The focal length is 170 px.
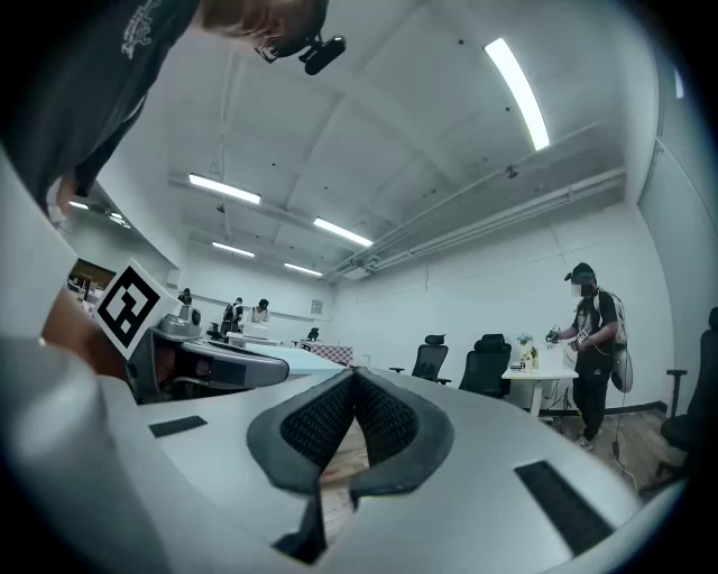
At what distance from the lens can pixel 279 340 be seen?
537.6cm

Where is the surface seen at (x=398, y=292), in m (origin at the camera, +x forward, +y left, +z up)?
(3.982, -1.001, -0.178)

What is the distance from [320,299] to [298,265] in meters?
1.889

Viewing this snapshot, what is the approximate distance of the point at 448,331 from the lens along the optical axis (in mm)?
2724

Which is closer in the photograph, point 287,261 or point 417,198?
point 417,198

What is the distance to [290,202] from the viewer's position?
3.159m

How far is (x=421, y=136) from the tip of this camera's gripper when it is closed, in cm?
297.4

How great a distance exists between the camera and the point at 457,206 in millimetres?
2779

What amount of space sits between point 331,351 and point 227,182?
4213 millimetres

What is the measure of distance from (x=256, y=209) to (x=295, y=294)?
3372 mm

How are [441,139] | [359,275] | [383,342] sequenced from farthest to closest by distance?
1. [359,275]
2. [383,342]
3. [441,139]

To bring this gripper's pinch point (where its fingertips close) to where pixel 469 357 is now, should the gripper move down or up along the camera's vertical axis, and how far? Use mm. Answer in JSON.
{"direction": "down", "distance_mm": 784}

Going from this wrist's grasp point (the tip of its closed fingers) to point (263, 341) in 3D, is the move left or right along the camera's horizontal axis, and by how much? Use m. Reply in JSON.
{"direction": "left", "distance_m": 1.554}

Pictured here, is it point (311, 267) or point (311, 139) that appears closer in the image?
point (311, 139)

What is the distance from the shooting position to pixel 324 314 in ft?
20.867

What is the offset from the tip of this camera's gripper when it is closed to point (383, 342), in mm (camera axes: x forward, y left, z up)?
(3870, -642, -1359)

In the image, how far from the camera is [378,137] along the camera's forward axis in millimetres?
2016

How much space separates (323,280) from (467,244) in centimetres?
508.2

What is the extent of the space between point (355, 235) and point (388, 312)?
206.2 centimetres

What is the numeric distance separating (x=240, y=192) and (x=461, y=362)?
4.285m

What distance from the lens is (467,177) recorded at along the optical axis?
2.370 m

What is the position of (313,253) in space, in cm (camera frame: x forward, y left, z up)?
(523.6, 137.8, 97.6)

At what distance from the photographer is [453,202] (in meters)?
2.529

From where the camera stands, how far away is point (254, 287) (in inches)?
202.78

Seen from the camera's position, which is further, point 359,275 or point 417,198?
point 359,275

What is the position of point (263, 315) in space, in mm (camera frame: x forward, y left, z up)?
(3038, 1833, -606)

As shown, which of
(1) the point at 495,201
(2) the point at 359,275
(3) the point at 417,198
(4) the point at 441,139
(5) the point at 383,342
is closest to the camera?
(4) the point at 441,139
